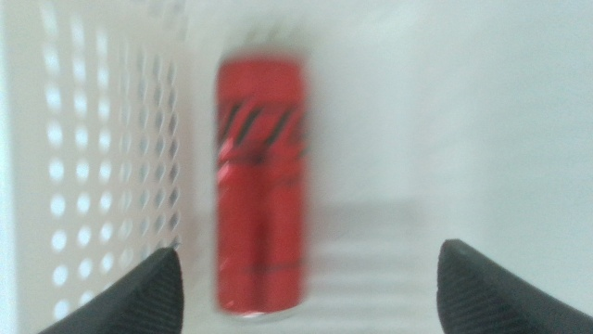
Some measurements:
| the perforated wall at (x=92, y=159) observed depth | 20.8 centimeters |
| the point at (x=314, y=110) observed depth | 26.5 centimeters |
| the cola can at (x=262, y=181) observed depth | 21.8 centimeters |
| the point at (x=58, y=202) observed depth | 19.0 centimeters |
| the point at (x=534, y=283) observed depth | 26.0 centimeters |
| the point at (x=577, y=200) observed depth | 25.5 centimeters |
